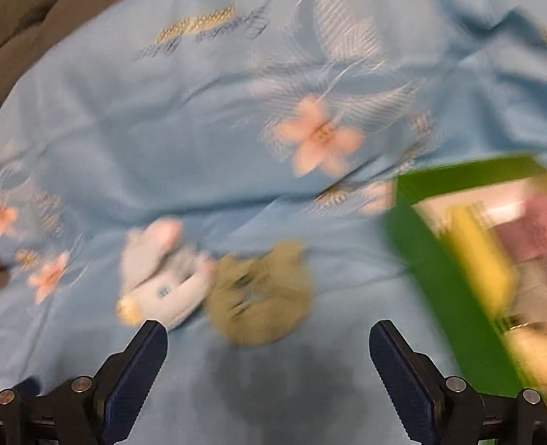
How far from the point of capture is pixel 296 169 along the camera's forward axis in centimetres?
35.0

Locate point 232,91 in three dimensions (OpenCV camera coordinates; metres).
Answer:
(-0.047, -0.153, 0.321)

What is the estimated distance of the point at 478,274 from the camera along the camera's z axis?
151 millimetres

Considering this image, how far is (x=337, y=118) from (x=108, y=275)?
35.9 cm

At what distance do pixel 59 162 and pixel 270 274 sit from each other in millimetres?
391

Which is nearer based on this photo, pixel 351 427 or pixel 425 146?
pixel 351 427

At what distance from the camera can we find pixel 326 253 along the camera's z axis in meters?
0.28

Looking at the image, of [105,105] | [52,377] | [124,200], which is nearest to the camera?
[52,377]

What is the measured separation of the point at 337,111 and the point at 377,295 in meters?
0.20

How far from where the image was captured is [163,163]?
37.1 centimetres

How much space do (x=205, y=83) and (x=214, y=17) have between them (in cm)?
8.8

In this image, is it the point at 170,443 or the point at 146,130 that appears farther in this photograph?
the point at 146,130

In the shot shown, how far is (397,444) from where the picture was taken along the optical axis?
0.469 ft

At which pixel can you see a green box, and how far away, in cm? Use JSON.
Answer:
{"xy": [430, 280], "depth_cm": 19.7}

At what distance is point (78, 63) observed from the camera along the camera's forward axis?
322 millimetres

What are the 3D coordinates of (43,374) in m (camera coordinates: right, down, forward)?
(-0.284, 0.181, 0.246)

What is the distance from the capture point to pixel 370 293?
24.3 centimetres

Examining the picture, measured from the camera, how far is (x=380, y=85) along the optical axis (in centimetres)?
28.8
